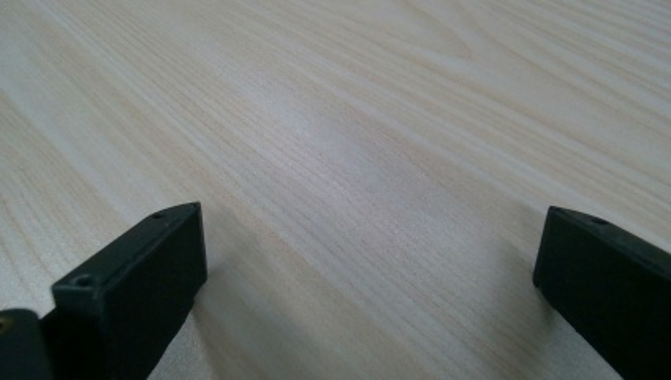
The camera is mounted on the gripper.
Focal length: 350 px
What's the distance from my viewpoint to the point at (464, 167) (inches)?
4.5 inches
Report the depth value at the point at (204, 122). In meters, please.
0.123 meters
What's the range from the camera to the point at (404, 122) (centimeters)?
12.3 centimeters
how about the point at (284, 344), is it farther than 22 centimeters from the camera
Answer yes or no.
no
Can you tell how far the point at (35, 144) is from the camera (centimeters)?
12.0 centimeters
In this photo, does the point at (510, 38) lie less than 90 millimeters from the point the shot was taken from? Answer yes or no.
no
